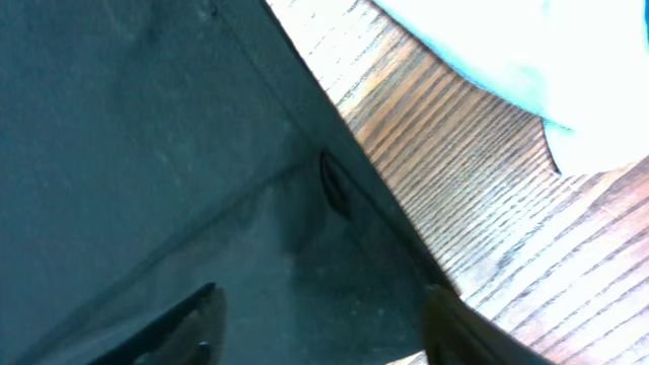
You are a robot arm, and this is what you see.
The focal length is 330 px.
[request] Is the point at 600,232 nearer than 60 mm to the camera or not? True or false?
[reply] false
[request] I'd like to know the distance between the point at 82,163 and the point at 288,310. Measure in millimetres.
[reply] roughly 132 mm
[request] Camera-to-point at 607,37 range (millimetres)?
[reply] roughly 116 mm
